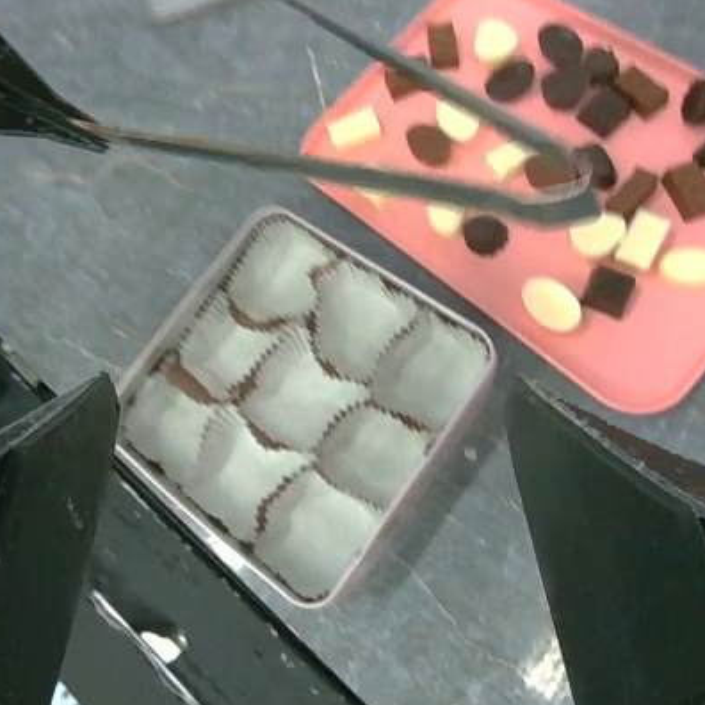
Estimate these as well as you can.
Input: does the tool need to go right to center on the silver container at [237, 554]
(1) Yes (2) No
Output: (2) No
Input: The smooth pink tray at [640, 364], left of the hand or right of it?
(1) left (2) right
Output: (2) right
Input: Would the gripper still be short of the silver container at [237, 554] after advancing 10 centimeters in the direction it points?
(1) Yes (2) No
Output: (2) No
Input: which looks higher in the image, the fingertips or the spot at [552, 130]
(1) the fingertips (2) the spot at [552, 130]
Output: (2) the spot at [552, 130]
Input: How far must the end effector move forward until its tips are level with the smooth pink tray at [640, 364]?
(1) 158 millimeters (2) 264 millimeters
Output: (1) 158 millimeters
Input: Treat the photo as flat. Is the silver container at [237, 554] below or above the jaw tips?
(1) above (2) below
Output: (2) below
